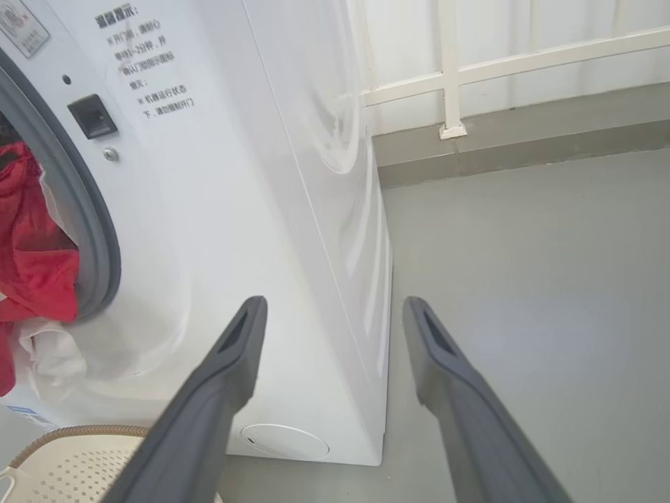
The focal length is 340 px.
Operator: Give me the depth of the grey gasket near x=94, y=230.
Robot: 0.235 m.
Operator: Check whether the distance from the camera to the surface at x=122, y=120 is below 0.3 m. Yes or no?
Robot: Yes.
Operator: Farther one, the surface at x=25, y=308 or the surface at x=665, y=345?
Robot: The surface at x=665, y=345.
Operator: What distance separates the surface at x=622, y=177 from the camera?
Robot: 0.703 m.
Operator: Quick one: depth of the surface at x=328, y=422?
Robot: 0.325 m.
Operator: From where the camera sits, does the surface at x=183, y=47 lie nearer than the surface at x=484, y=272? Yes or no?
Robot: Yes.
